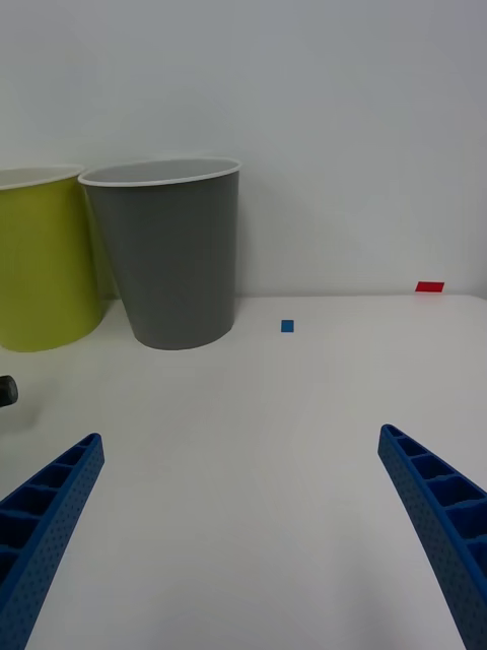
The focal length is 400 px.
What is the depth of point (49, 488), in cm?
13.2
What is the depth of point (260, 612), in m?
0.267
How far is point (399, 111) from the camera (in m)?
0.517
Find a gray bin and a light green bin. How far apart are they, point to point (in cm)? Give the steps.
Gray bin: at (178, 253), depth ≈ 48.5 cm
Light green bin: at (42, 264), depth ≈ 54.8 cm
Offset across the image ≈ 19.8 cm
Depth offset = 54.8 - 48.5 = 6.3 cm
Total distance = √(offset across the image² + depth offset²) = √(19.8² + 6.3²) = 20.8 cm
